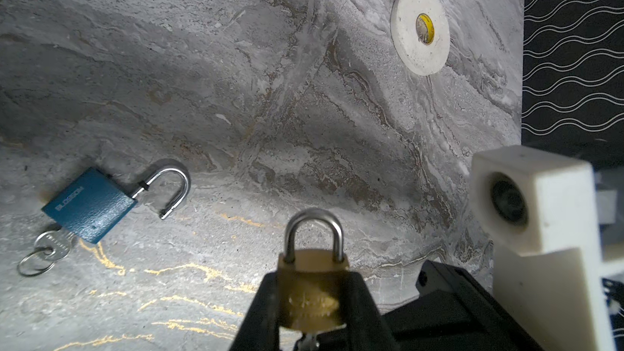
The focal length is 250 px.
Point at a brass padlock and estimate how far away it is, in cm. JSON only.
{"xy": [312, 269], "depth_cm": 8.3}
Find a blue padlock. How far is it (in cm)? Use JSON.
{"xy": [90, 206], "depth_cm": 16.9}
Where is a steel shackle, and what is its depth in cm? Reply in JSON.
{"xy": [299, 219], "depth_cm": 8.3}
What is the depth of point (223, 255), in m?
0.224
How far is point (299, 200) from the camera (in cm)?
26.3
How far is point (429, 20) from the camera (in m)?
0.371
